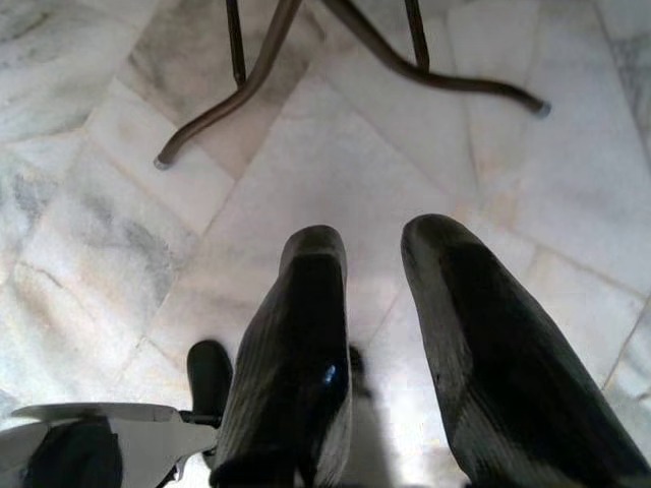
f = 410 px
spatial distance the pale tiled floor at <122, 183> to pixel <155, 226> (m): 0.101
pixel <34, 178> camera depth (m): 0.728
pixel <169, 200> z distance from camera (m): 0.690
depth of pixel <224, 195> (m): 0.681
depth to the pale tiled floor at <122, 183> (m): 0.704
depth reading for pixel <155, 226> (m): 0.686
